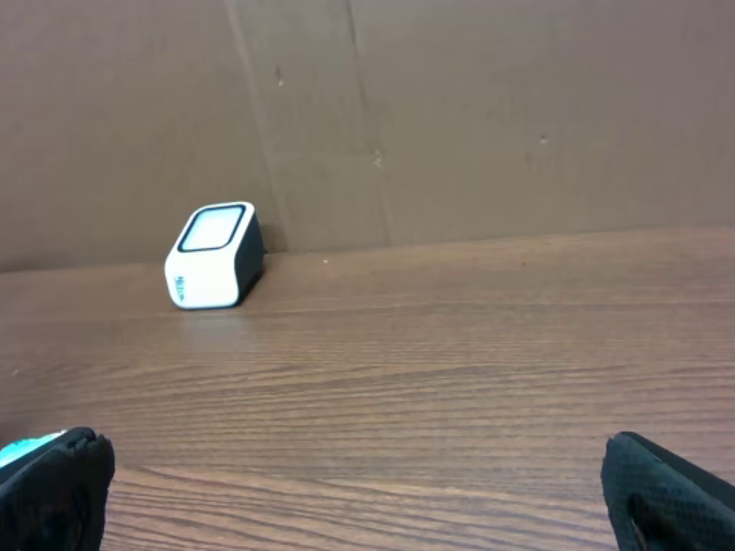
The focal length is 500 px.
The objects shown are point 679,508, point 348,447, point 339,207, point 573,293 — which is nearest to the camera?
point 679,508

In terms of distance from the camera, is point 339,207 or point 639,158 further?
point 339,207

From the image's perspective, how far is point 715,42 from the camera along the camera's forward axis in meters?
0.470

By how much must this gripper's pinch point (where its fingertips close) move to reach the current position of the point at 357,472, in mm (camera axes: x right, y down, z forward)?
(-6, 94, 229)

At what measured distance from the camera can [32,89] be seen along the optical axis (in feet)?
2.258

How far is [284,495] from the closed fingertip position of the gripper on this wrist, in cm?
25.3

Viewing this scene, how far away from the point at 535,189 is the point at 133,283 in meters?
0.549

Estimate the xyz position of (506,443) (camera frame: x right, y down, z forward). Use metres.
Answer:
(0.091, 0.110, 0.325)

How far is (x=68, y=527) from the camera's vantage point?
0.272 feet

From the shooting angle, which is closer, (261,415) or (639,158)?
(261,415)

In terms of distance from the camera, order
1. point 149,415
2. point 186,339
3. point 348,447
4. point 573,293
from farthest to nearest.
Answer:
point 186,339 → point 573,293 → point 149,415 → point 348,447

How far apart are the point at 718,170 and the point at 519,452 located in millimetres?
409

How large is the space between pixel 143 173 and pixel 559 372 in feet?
2.002

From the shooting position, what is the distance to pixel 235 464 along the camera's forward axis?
1.151 ft

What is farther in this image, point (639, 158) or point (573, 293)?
point (639, 158)

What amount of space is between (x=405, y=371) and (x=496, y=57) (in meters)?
0.345

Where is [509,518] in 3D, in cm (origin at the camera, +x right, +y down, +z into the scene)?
(7.9, 13.6, 27.7)

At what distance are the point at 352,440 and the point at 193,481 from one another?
0.114 metres

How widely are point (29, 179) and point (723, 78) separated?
921 mm

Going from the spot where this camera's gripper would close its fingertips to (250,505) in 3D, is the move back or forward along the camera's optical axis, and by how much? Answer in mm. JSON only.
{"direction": "forward", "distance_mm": 221}

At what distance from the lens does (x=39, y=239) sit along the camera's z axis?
2.694 ft

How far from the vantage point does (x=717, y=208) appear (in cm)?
53.8

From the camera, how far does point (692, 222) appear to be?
0.551m

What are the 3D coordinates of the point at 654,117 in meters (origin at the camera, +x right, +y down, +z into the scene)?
(0.298, -0.165, 0.512)

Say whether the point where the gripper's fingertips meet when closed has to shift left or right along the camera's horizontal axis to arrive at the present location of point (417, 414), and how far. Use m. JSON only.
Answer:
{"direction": "right", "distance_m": 0.037}

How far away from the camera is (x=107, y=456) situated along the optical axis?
0.315 feet

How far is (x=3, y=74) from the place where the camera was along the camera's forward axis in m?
0.688
